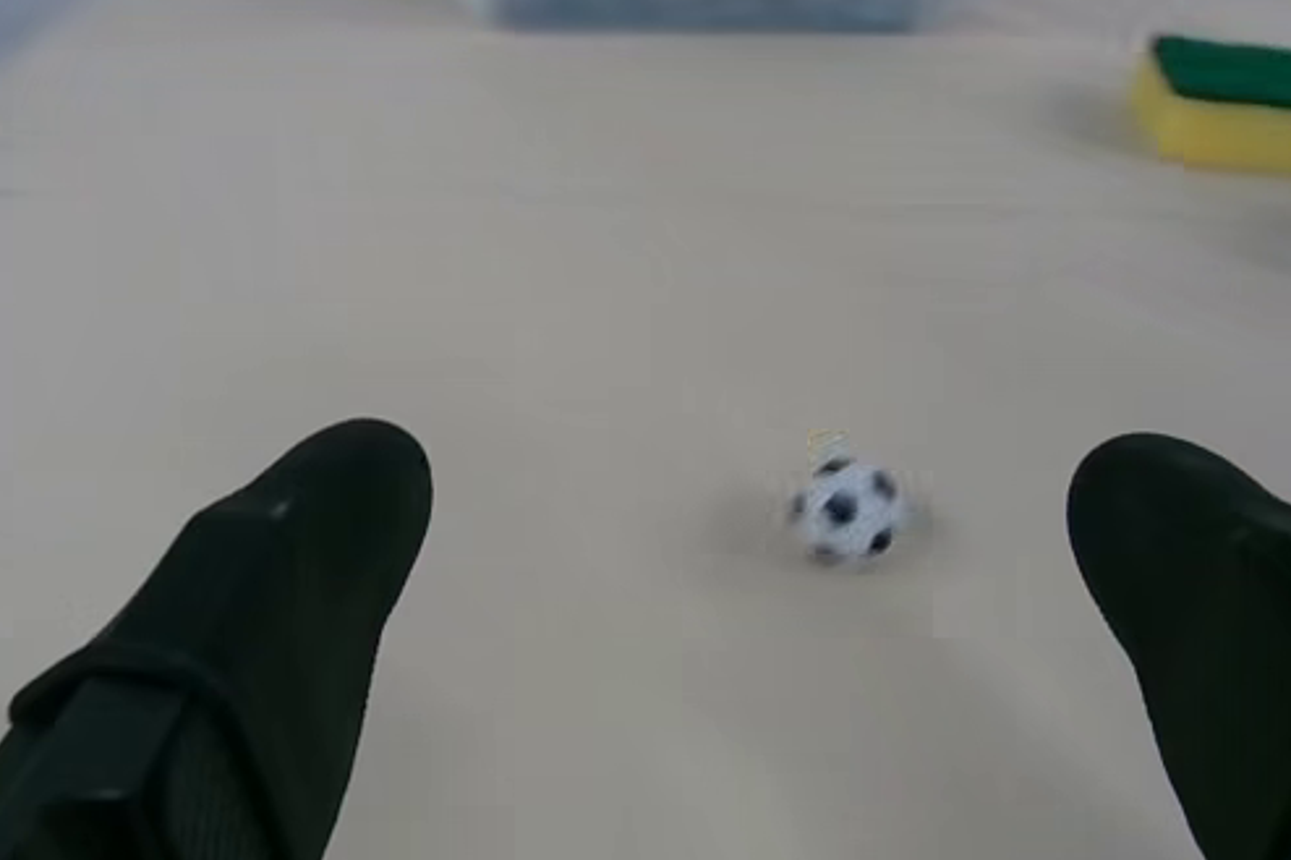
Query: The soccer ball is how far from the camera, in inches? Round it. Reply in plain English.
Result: The camera sees the soccer ball at a depth of 9 inches.
